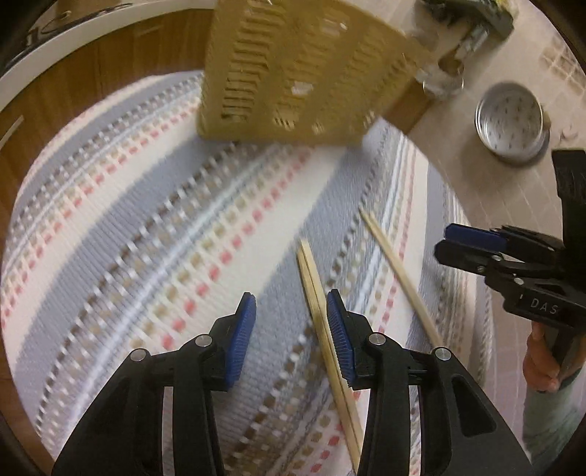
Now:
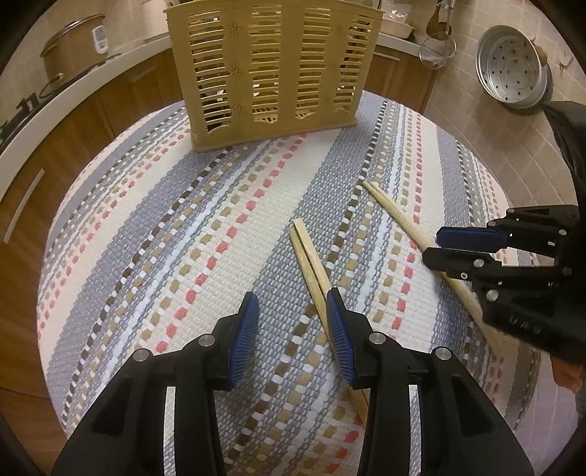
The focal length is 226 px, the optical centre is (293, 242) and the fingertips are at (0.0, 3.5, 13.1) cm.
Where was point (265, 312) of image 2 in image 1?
[266, 329]
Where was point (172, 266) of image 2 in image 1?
[169, 270]
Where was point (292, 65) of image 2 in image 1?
[330, 77]
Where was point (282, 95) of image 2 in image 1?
[309, 104]
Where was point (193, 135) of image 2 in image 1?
[202, 119]
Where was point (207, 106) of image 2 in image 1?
[229, 92]
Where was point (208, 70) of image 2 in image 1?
[246, 57]
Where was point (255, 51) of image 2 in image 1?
[301, 53]
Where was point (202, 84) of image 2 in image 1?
[233, 68]
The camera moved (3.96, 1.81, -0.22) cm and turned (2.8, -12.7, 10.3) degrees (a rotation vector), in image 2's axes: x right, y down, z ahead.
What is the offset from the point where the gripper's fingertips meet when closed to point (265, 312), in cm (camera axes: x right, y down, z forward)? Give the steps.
Same point in image 1: (266, 329)
Lens distortion: small
With the camera's turn undone = (266, 329) rotated by (-2.8, 12.7, -10.3) degrees = (333, 341)
Disparity in x = 333 - 265 = 68 px
Pixels from centre = 333 - 293 = 40 px
Depth = (focal length × move right - pixels from centre × move ahead) / disparity = (226 × 3.96 - 40 × (-0.22)) / 68 = (894.96 - (-8.8)) / 68 = 903.76 / 68 = 13.3 cm
Right of the camera ≈ -1.7 cm
Down from the camera ≈ 4.3 cm
Offset = (right, down, depth) - fingertips = (-1.7, 4.3, 13.3) - (0.0, 3.5, 13.1) = (-1.7, 0.8, 0.2) cm
Would the fingertips close on that exact spot? yes
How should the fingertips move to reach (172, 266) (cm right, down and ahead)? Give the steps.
Same point in image 1: (169, 270)
Lens distortion: noticeable, but triangulation still works here
With the camera's turn undone = (169, 270) rotated by (-2.8, 12.7, -10.3) degrees = (234, 294)
Disparity in x = 234 - 172 = 62 px
Pixels from centre = 234 - 293 = -59 px
Depth = (focal length × move right - pixels from centre × move ahead) / disparity = (226 × 3.96 - (-59) × (-0.22)) / 62 = (894.96 - 12.98) / 62 = 881.98 / 62 = 14.2 cm
Right of the camera ≈ -8.5 cm
Down from the camera ≈ 1.7 cm
Offset = (right, down, depth) - fingertips = (-8.5, 1.7, 14.2) - (0.0, 3.5, 13.1) = (-8.5, -1.8, 1.1) cm
Would the fingertips close on that exact spot? no
